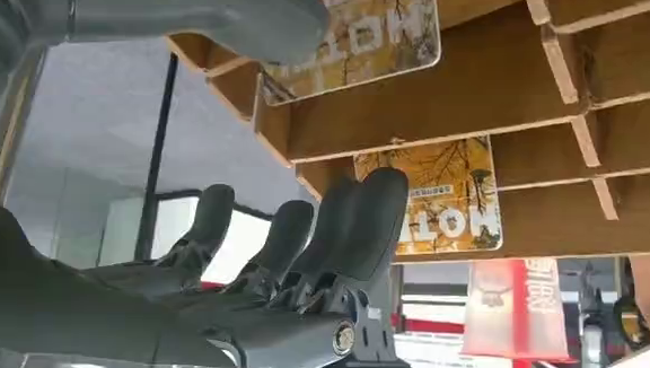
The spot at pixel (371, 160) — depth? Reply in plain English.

I'd say 7.3 inches.

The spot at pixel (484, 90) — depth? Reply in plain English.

I'd say 5.8 inches.

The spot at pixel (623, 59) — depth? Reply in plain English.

I'd say 5.0 inches.

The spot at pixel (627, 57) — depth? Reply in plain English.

I'd say 5.0 inches.

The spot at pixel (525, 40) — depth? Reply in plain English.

I'd say 5.7 inches.

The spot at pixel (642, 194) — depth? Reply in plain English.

I'd say 6.2 inches.

